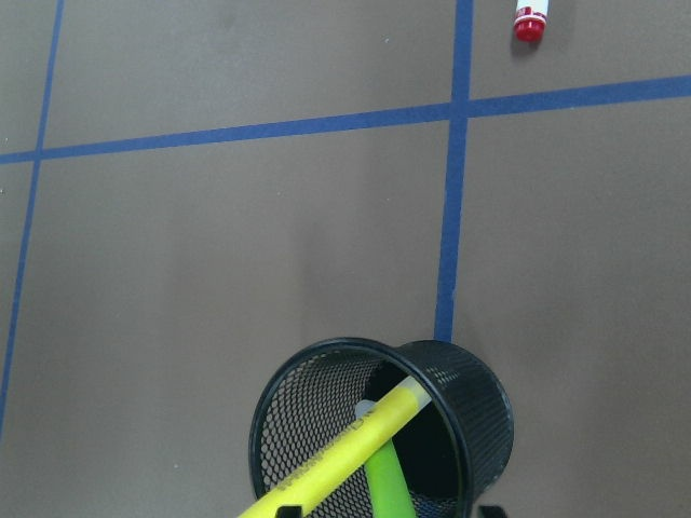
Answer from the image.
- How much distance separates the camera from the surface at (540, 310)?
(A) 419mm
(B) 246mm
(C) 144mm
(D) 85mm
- B
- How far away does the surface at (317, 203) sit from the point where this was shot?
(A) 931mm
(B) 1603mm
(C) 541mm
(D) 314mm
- D
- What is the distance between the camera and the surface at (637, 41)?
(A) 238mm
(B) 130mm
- A
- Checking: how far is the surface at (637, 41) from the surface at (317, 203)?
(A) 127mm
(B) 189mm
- B
